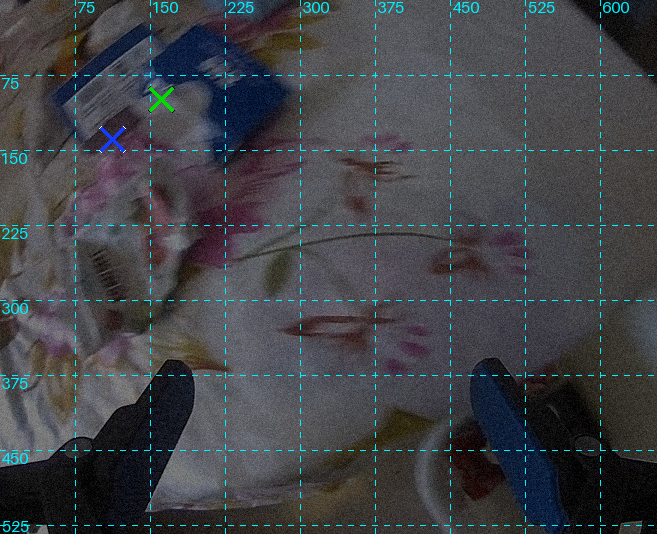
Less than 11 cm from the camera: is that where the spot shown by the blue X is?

Nope.

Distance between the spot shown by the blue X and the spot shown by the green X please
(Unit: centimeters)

About 5.9 cm apart.

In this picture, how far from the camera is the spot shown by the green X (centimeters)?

22.3 cm, roughly.

